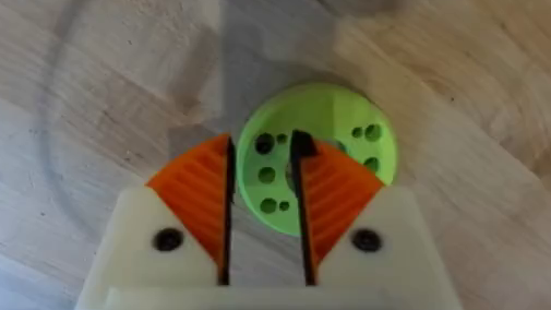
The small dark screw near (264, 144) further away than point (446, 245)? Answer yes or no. no
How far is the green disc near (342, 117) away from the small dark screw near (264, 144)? around 4 centimetres
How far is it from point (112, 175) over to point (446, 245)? around 21 centimetres
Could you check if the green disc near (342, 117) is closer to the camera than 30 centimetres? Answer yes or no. yes
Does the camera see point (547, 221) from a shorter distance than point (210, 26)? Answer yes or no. no
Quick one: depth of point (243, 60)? around 21 centimetres
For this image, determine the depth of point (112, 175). around 22 centimetres
